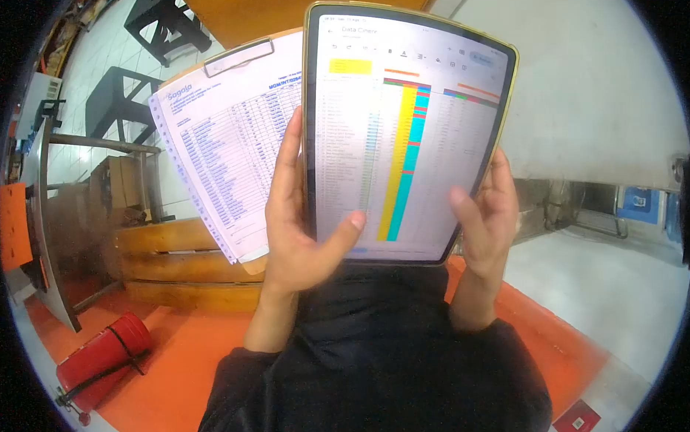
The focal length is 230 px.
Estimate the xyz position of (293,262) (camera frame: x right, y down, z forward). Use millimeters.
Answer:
(-44, 39, 189)

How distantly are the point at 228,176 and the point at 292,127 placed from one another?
0.171 metres

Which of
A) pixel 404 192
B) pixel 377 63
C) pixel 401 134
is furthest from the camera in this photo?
pixel 404 192

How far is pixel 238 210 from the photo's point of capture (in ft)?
1.015

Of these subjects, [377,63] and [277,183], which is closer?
[377,63]

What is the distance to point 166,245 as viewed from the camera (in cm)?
57.1

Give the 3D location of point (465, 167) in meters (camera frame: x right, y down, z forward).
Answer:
(0.108, -0.043, 0.181)

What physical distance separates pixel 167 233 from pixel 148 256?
16.0 centimetres

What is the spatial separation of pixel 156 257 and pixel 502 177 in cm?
91.6

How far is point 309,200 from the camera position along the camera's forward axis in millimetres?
208

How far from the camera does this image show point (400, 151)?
176mm

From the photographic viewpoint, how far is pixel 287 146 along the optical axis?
0.167m

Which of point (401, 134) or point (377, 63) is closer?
point (377, 63)

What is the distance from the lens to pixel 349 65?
0.134 metres

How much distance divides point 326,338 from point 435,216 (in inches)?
8.94

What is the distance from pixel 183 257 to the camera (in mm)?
612

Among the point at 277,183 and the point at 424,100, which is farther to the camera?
the point at 277,183

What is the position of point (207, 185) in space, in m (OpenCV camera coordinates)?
(-0.192, -0.042, 0.276)

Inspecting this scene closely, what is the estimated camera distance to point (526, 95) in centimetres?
40.9

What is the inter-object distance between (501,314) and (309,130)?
670mm

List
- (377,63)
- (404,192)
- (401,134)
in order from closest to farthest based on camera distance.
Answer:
(377,63) → (401,134) → (404,192)

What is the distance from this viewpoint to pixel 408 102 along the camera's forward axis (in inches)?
5.88

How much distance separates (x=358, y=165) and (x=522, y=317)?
615 millimetres
